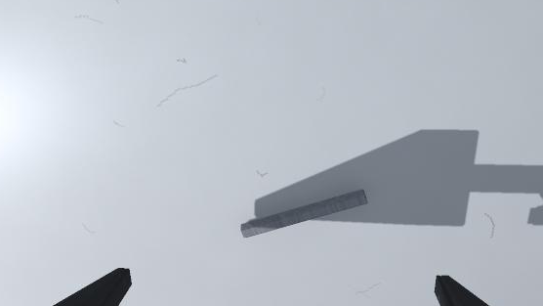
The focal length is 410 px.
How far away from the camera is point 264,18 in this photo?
0.490ft

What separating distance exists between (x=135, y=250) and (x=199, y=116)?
2.79 inches

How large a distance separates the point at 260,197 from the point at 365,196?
0.043 metres

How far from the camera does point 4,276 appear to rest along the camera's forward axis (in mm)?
201

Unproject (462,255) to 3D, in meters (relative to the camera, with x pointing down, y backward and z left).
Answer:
(0.043, -0.172, -0.080)

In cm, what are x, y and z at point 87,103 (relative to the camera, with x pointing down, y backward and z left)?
(-2.0, -16.8, 7.3)

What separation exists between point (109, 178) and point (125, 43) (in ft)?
0.188

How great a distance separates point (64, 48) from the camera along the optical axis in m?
0.161

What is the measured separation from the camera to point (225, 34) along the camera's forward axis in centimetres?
15.3

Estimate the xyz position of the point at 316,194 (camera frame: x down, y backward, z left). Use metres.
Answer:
(0.017, -0.170, -0.019)

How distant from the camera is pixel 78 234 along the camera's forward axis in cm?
18.9

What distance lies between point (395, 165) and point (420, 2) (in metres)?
0.061

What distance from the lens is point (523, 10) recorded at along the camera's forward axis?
0.139 meters

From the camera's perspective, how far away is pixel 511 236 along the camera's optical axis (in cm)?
16.7

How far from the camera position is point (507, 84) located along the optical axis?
0.148 meters

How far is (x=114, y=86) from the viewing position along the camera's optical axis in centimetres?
16.4

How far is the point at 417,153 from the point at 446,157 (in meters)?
0.011

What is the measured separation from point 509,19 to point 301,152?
88mm
